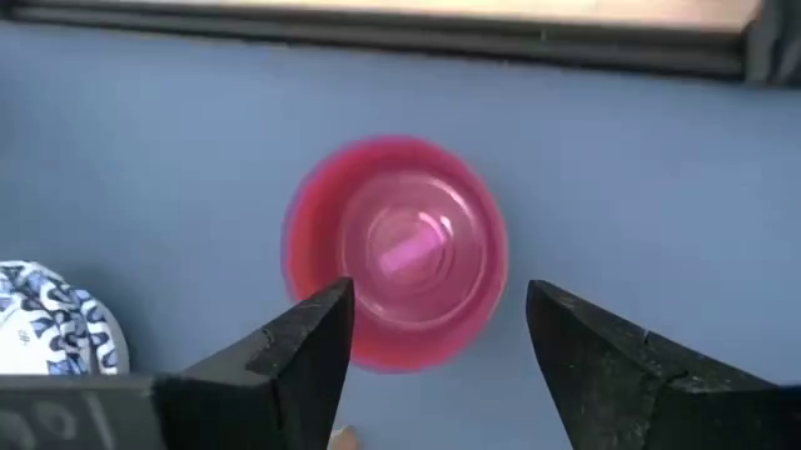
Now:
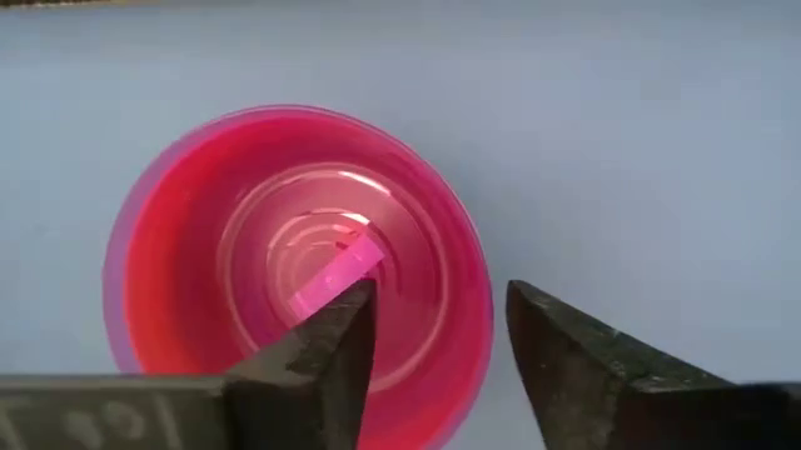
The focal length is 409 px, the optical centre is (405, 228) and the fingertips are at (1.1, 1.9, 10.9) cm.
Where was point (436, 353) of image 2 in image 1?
[466, 313]
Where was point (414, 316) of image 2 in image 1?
[459, 284]
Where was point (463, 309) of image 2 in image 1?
[490, 287]
